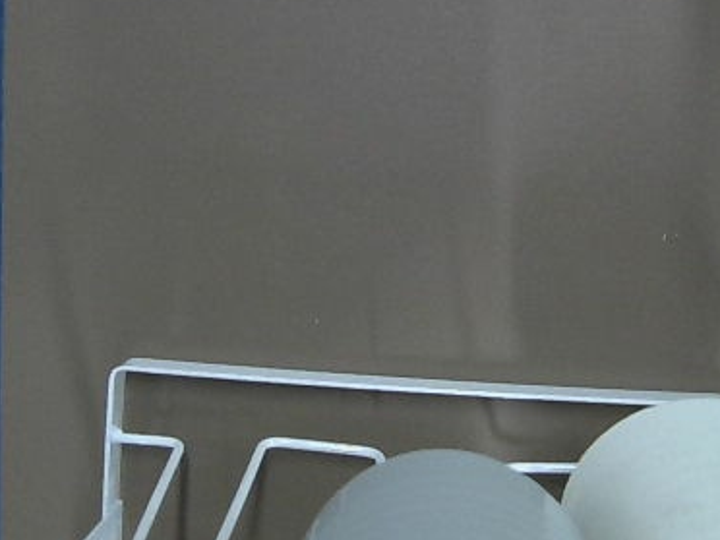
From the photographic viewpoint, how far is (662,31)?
31.3 centimetres

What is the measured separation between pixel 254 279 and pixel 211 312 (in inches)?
0.80

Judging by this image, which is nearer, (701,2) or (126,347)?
(701,2)

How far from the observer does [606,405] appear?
1.075ft

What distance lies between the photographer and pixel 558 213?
32.3 centimetres

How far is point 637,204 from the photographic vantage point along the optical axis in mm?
321

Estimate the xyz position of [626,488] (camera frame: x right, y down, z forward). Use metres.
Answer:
(0.069, 0.056, 0.233)

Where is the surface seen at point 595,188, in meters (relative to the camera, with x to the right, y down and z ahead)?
(0.085, -0.029, 0.321)

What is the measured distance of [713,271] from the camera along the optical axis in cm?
32.2

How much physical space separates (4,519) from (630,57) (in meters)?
0.29

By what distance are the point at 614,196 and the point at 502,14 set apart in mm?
77

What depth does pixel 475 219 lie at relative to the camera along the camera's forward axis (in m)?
0.33

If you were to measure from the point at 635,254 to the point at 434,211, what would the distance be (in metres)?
0.07

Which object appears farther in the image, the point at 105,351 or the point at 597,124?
the point at 105,351

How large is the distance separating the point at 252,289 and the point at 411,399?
0.07 m

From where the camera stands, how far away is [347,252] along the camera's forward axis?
1.082 ft

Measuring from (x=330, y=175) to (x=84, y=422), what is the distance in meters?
0.13

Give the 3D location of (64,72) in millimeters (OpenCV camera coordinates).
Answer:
(-109, -73, 329)

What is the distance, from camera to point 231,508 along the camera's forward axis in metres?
0.34

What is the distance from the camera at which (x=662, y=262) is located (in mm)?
323
